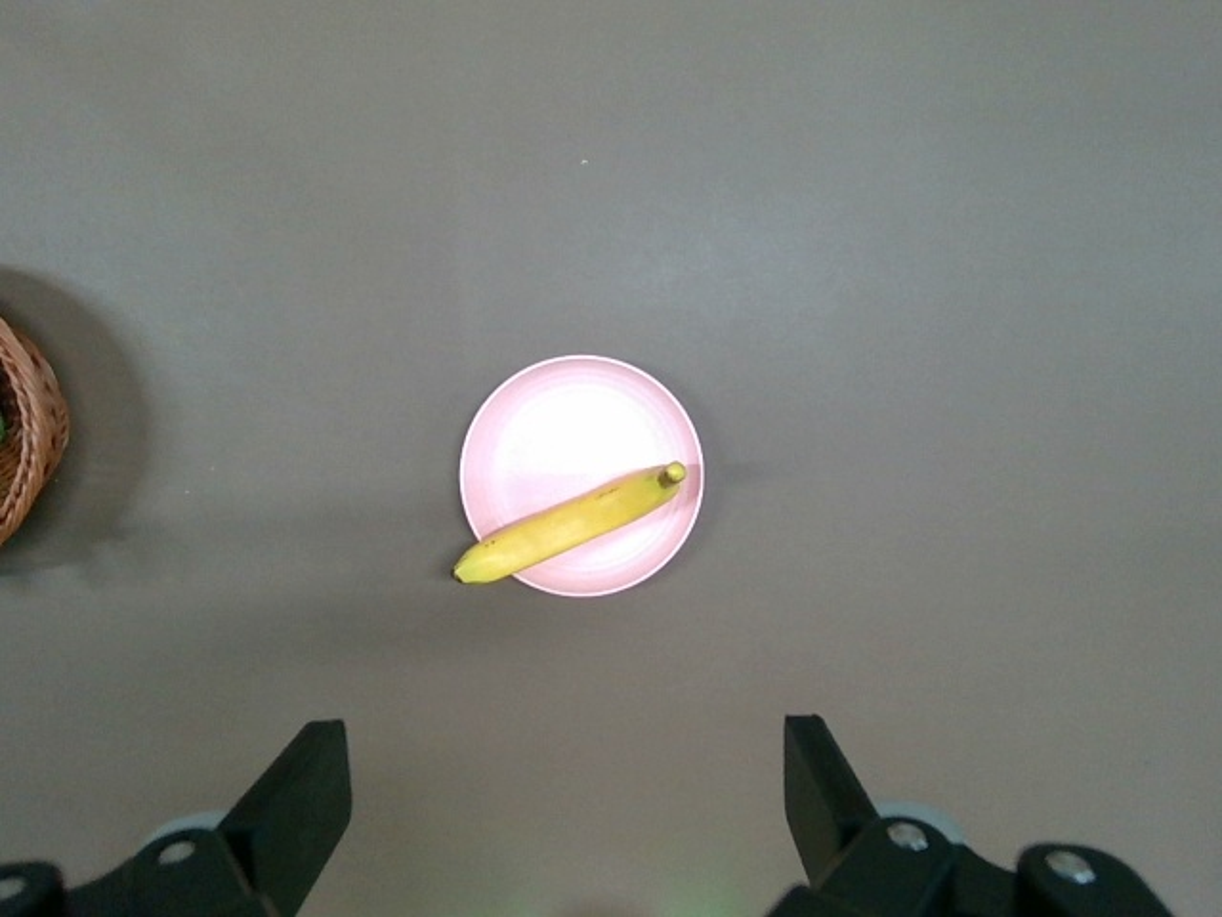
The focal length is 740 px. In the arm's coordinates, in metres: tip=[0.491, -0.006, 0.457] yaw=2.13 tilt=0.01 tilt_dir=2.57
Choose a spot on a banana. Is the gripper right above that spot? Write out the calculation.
Banana: at (600, 511)
Going straight down, the gripper lands at: (591, 473)
Error right in the image: about 0.006 m
Error up in the image: about -0.024 m
Image right, in the arm's axes = (cos(yaw), sin(yaw)) = (cos(2.13), sin(2.13)) = (-0.531, 0.848)
Image up, in the arm's axes = (-sin(yaw), cos(yaw)) = (-0.848, -0.531)
Move = error right * image right + error up * image up = 0.006 * (-0.531, 0.848) + (-0.024) * (-0.848, -0.531) = (0.017, 0.018) m
Target = tip + move = (0.491, -0.006) + (0.017, 0.018) = (0.508, 0.012) m
Distance to move = sqrt(0.017^2 + 0.018^2) = 0.025 m
Lined up (within 0.02 m)? 0.025 >= 0.02, so no
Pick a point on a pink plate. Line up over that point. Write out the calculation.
Pink plate: at (566, 425)
Going straight down, the gripper lands at: (591, 473)
Error right in the image: about -0.020 m
Error up in the image: about 0.041 m
Image right, in the arm's axes = (cos(yaw), sin(yaw)) = (cos(2.13), sin(2.13)) = (-0.531, 0.848)
Image up, in the arm's axes = (-sin(yaw), cos(yaw)) = (-0.848, -0.531)
Move = error right * image right + error up * image up = -0.020 * (-0.531, 0.848) + 0.041 * (-0.848, -0.531) = (-0.024, -0.039) m
Target = tip + move = (0.491, -0.006) + (-0.024, -0.039) = (0.467, -0.045) m
Distance to move = sqrt((-0.024)^2 + (-0.039)^2) = 0.046 m
Lined up to begin with (within 0.02 m)? 0.046 >= 0.02, so no
